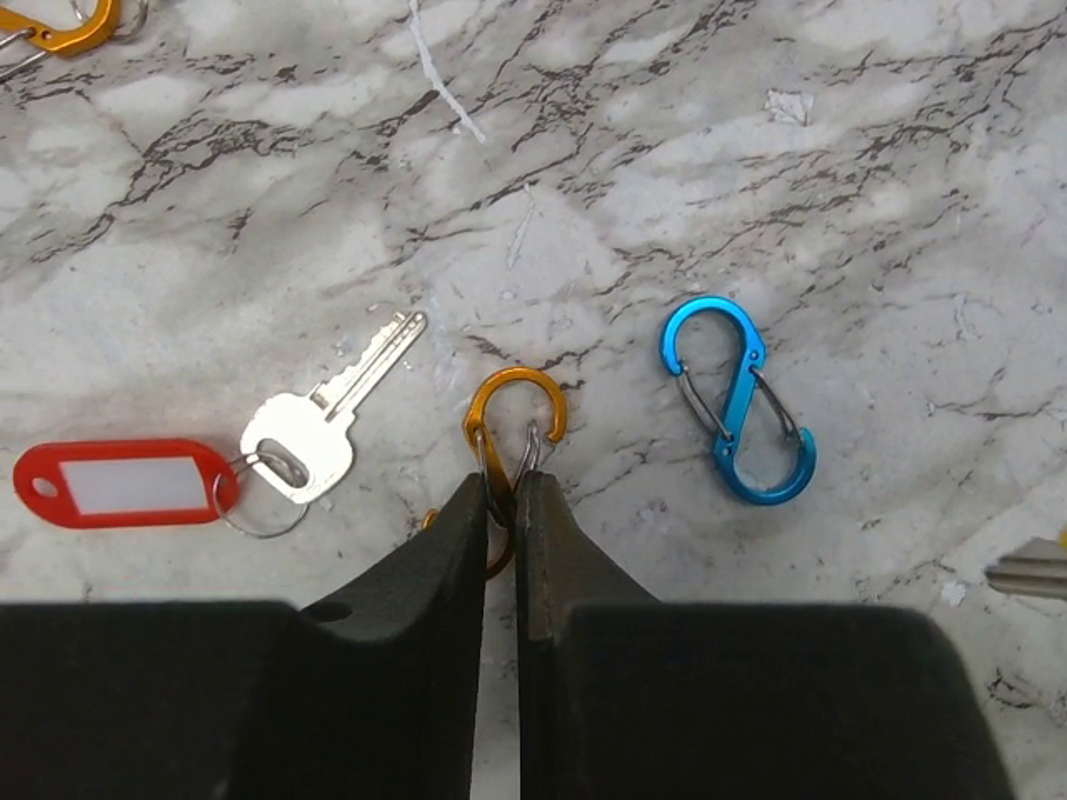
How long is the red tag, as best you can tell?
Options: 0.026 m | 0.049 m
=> 0.049 m
